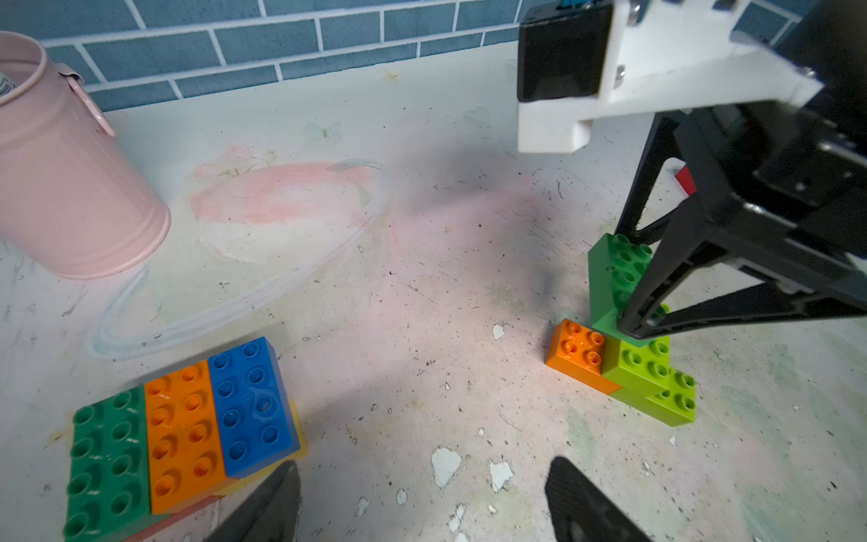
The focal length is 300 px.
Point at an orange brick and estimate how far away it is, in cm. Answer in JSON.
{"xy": [188, 467], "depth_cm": 15.0}
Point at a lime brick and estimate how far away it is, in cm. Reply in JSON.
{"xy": [633, 367], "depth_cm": 19.4}
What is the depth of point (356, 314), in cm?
23.9
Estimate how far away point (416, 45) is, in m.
0.476
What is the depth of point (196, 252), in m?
0.257
